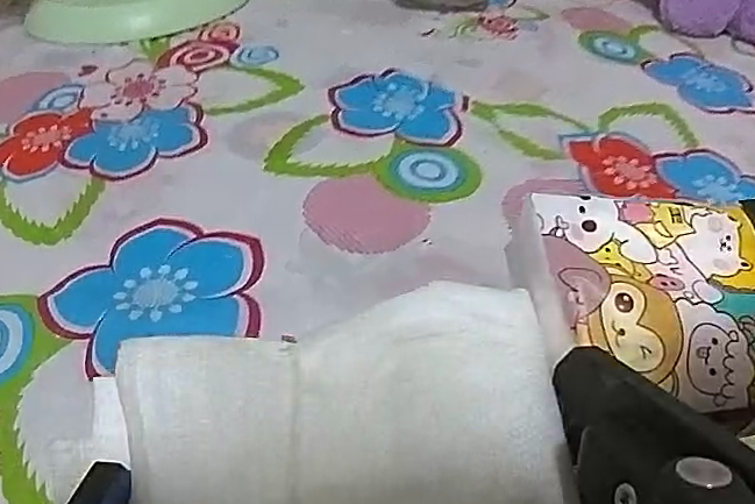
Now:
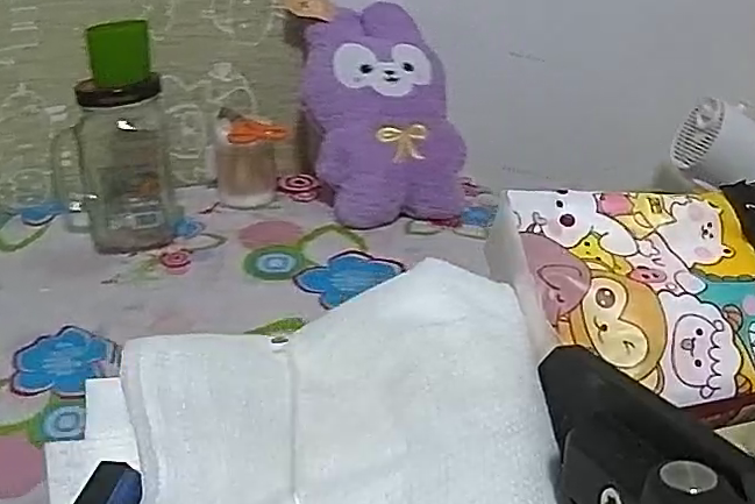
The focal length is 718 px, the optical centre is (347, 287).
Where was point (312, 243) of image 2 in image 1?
[645, 37]
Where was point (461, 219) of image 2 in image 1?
out of view
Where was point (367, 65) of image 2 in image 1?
out of view
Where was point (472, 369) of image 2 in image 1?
moved
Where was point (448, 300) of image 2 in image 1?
moved
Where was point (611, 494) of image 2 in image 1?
on the gripper
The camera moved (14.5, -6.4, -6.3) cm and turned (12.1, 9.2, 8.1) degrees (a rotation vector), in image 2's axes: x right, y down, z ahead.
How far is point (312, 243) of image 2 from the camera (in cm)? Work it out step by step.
Same point in image 1: (645, 37)
Lens distortion: too large to triangulate
Depth ≈ 59.1 cm
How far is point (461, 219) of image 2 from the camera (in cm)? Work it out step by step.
Same point in image 1: out of view, so can't triangulate
Depth ≈ 63.2 cm
